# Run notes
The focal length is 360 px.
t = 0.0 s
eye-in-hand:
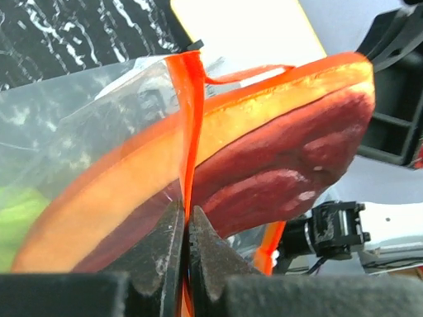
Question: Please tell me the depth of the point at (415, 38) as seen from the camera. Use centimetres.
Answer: 21.6 centimetres

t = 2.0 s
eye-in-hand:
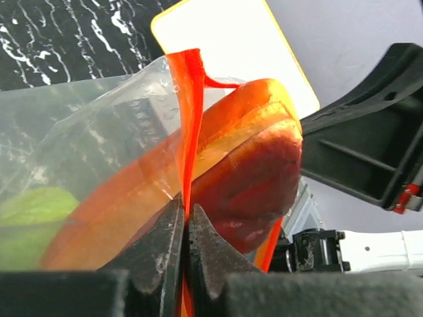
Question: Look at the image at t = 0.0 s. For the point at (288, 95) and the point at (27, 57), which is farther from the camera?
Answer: The point at (27, 57)

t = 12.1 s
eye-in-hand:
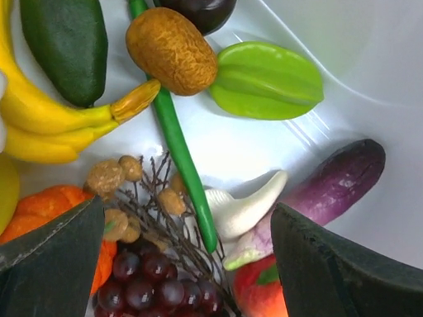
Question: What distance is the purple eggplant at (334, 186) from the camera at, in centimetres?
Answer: 29.4 centimetres

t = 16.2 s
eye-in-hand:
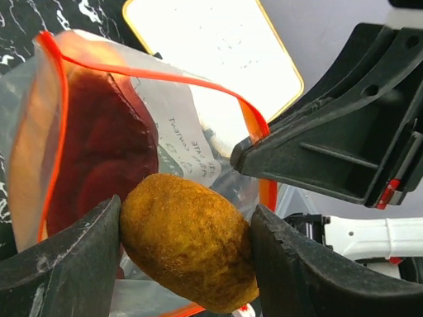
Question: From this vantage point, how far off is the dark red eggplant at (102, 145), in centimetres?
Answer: 17.6 centimetres

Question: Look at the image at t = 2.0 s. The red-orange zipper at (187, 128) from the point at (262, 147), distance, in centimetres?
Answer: 3.4 centimetres

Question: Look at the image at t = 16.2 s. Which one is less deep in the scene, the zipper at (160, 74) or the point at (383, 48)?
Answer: The zipper at (160, 74)

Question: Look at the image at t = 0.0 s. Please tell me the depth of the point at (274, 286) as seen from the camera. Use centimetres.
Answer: 3.3 centimetres

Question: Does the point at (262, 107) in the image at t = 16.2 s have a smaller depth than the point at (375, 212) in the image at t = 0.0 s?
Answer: Nope

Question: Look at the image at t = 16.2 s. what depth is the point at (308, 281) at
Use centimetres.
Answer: 7.4 centimetres

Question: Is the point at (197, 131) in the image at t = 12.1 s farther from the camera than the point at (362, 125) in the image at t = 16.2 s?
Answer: Yep

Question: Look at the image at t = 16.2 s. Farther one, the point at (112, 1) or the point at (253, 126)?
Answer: The point at (112, 1)

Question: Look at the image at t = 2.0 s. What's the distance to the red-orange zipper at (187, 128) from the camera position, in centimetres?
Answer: 14.2 centimetres

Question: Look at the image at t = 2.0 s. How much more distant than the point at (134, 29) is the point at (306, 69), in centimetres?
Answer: 16.4 centimetres

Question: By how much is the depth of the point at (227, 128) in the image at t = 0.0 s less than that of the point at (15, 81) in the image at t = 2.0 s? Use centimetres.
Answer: 22.6 centimetres

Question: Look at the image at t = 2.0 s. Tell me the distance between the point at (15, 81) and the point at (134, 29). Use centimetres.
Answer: 23.9 centimetres

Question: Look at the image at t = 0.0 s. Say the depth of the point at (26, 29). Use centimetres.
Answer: 40.0 centimetres

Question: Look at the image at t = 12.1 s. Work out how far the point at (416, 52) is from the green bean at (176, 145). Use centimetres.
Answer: 16.8 centimetres

